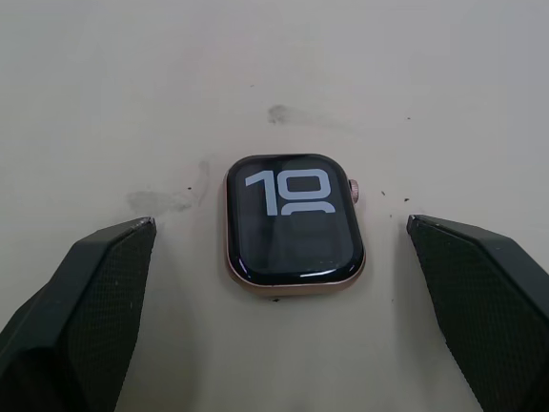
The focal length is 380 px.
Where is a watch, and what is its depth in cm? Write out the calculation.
Location: (294, 234)
Edges: (227, 227), (356, 222)
Size in the image = sqrt((356 - 227)^2 + (227 - 222)^2) = 129 px
Physical size ≈ 3.3 cm
Distance = focal length * physical size / size in the image = 380 * 3.3 / 129 = 9.7 cm
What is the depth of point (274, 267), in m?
0.088
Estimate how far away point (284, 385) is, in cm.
8.4
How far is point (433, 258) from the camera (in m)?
0.086
